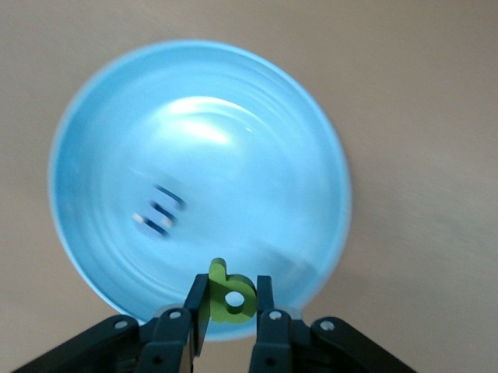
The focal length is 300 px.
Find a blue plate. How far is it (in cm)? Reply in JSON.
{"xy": [194, 130], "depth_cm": 21.0}
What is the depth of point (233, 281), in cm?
15.1
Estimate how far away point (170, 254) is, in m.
0.226
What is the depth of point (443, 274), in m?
0.218
